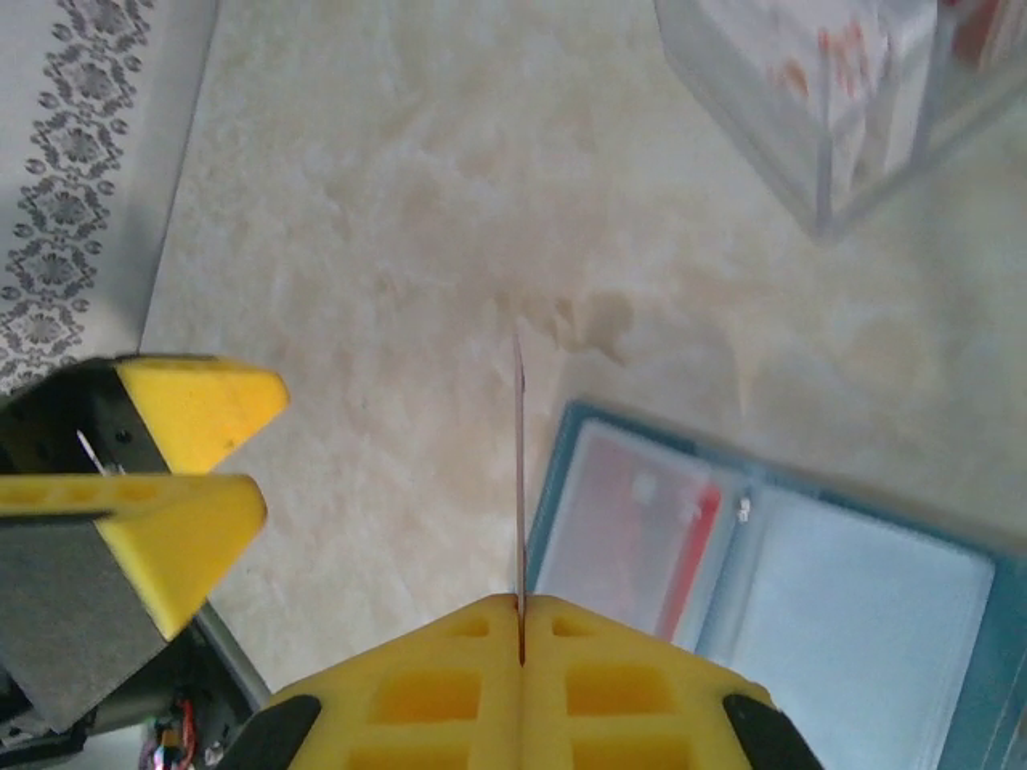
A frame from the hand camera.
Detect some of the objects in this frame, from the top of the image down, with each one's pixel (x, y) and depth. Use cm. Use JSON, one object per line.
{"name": "white patterned cloth", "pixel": [98, 97], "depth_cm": 58.3}
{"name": "clear plastic box", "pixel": [835, 108], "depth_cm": 17.2}
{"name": "clear plastic box", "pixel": [894, 642], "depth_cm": 16.7}

